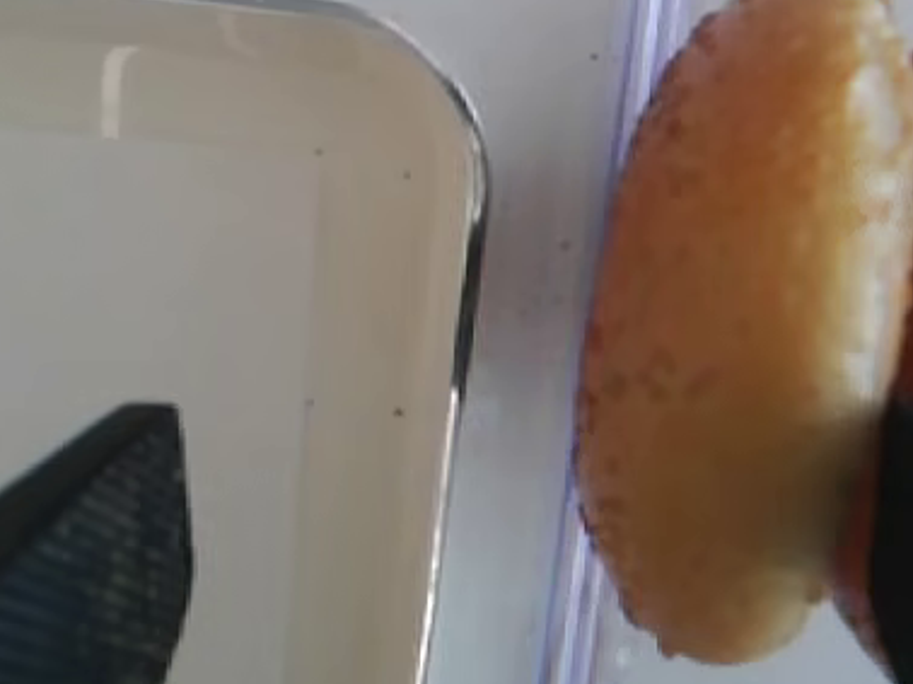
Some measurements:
Prompt: What distance lies between the tray @ <445, 419> and the tips of the gripper (millimeters)? Roughly is fine. Use a full sentence.
Response: Measured from the fingertips, the tray @ <445, 419> is 96 mm away.

